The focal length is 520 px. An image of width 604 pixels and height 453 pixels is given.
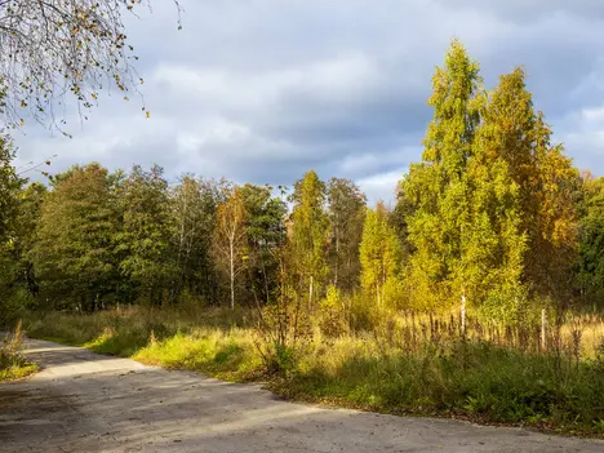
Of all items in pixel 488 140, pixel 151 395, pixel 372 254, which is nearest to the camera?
pixel 151 395

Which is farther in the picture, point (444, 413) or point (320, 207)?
point (320, 207)

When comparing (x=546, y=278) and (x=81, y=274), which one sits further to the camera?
(x=81, y=274)

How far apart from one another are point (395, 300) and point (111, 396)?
14912 millimetres

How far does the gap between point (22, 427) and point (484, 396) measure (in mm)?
7692

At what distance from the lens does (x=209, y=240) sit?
51.7m

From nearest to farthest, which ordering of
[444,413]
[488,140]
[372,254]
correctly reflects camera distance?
[444,413], [488,140], [372,254]

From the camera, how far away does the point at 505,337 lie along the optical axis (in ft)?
34.9

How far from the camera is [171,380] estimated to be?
14.4 metres

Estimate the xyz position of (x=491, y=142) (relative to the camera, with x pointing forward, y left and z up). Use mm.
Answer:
(24297, -8960, 3973)

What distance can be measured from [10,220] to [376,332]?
1097cm

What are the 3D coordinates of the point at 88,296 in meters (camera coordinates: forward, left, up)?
(50.31, 19.93, -6.51)

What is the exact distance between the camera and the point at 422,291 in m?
20.1

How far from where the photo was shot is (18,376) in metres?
17.1

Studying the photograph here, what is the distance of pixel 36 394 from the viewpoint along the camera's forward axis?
1312cm

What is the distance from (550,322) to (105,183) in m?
47.5

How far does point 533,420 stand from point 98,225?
46.2 m

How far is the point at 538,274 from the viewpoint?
26918 mm

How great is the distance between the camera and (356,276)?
54732 mm

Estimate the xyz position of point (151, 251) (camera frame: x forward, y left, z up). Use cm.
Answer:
(4683, 1315, -214)

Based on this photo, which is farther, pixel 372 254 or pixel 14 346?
pixel 372 254

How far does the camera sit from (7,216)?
1543cm

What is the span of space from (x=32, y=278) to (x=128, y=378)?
49151 mm
